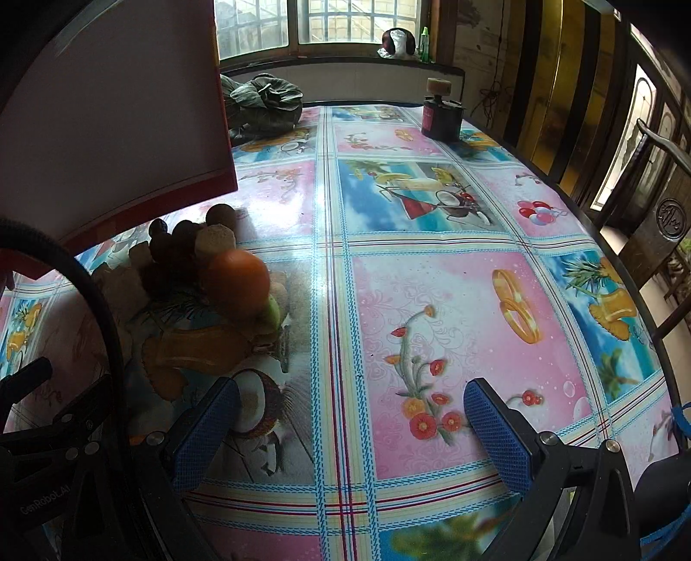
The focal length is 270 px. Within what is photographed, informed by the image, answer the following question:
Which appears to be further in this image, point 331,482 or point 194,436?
point 331,482

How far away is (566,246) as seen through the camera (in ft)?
0.559

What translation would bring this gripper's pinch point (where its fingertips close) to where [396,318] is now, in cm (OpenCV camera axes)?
(2.4, -3.0, 0.6)

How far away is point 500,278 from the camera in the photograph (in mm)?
151

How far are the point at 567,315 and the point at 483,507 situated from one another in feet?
0.432

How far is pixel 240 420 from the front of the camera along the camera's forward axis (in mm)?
104

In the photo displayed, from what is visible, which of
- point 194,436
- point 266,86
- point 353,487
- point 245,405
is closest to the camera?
point 194,436

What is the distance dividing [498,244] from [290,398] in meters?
0.171

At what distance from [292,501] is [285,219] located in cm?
17.5

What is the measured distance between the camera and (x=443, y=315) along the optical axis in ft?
0.446

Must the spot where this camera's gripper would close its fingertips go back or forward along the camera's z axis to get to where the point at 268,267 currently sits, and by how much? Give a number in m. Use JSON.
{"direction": "forward", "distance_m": 0.028}

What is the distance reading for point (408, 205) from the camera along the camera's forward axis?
0.194 metres

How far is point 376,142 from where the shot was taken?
285 mm

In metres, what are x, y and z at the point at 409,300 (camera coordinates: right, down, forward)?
(0.033, -0.003, 0.142)

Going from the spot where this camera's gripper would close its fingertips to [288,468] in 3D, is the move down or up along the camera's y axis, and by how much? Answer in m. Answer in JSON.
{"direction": "down", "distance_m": 0.030}

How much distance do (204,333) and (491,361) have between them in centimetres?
15.2

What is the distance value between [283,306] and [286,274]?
0.074 feet

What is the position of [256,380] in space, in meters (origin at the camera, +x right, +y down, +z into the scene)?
(-0.043, 0.034, 0.116)

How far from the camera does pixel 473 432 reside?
100 millimetres

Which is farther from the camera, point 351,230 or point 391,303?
point 351,230

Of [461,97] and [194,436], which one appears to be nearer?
[194,436]

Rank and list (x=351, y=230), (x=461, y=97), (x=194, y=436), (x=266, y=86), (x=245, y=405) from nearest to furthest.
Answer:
(x=194, y=436)
(x=245, y=405)
(x=351, y=230)
(x=266, y=86)
(x=461, y=97)

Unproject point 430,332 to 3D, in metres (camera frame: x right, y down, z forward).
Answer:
(0.042, 0.013, 0.130)

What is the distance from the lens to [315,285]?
14.8cm

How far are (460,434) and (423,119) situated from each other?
0.384 metres

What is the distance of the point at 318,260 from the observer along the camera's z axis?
159 mm

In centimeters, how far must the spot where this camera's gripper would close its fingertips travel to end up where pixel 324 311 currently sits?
3.7
